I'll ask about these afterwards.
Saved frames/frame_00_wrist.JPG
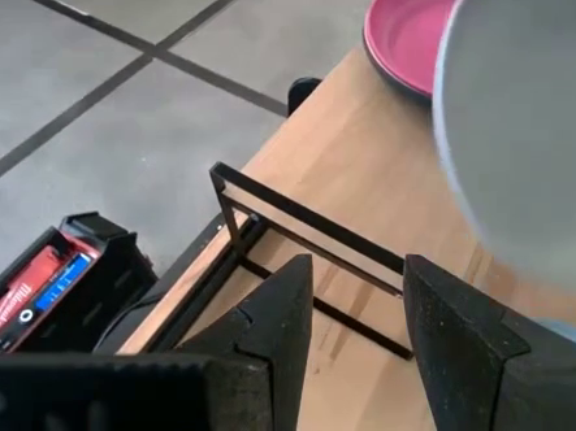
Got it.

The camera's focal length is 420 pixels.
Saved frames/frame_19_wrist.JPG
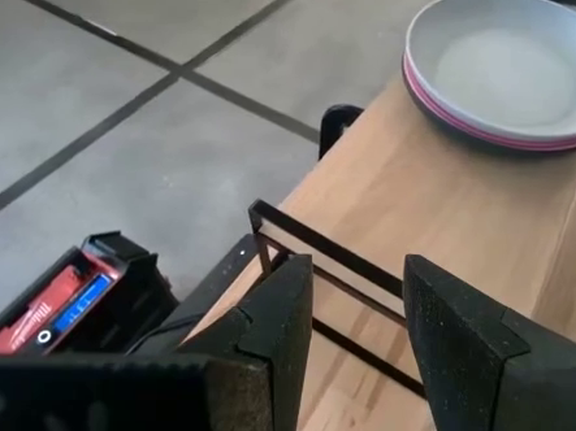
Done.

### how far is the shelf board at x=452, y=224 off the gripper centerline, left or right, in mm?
88 mm right, more or less.

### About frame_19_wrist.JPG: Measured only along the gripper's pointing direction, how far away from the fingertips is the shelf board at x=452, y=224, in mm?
Something like 204 mm.

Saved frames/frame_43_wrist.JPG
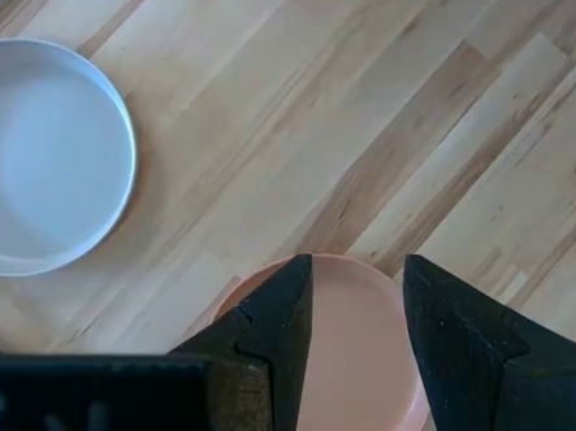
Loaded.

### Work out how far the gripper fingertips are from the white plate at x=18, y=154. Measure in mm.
It measures 356 mm.

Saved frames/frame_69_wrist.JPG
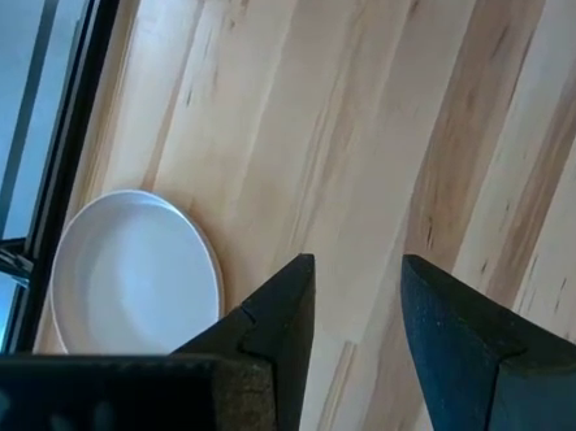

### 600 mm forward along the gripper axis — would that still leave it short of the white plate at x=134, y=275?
No.

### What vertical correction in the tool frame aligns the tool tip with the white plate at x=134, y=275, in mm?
141 mm down relative to the gripper axis.

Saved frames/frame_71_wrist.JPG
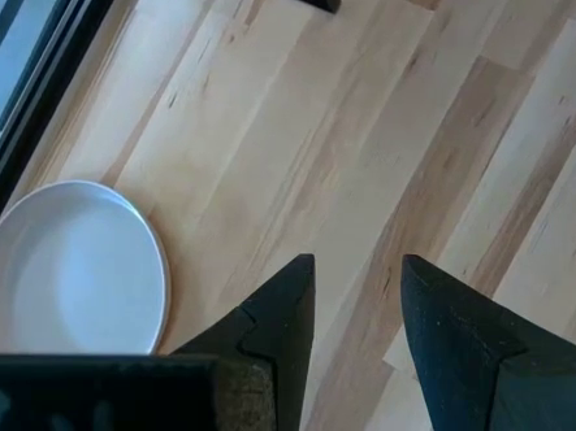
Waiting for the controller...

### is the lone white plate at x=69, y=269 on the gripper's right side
No.

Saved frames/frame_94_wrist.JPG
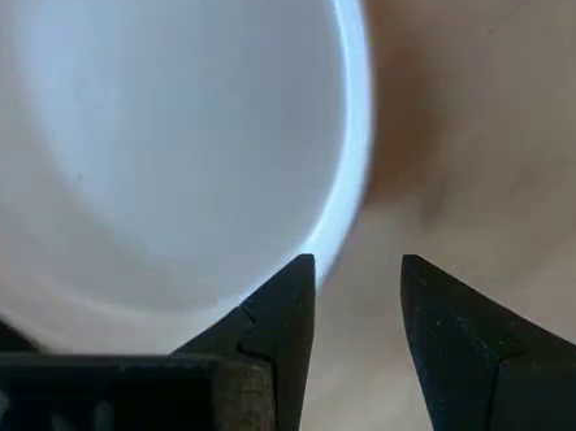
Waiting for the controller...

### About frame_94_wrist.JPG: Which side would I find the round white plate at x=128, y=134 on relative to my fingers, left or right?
I'd say left.

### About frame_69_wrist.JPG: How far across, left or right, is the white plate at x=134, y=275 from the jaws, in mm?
Estimate: 186 mm left.

